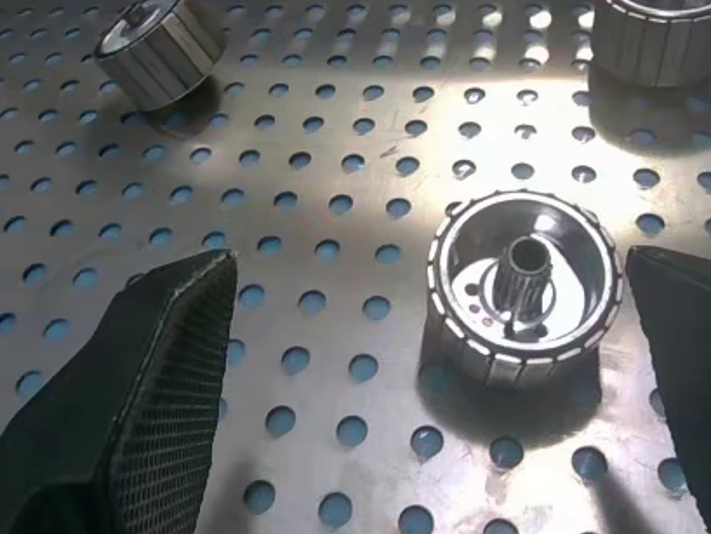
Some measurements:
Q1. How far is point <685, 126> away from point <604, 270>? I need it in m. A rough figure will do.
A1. 0.08 meters

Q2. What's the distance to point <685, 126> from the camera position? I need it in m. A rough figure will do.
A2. 0.19 meters

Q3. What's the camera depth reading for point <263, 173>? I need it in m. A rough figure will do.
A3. 0.20 meters

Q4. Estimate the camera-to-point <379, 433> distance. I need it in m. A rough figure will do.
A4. 0.15 meters

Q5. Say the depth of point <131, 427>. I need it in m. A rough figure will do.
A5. 0.06 meters

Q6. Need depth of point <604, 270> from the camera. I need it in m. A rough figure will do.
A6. 0.13 meters

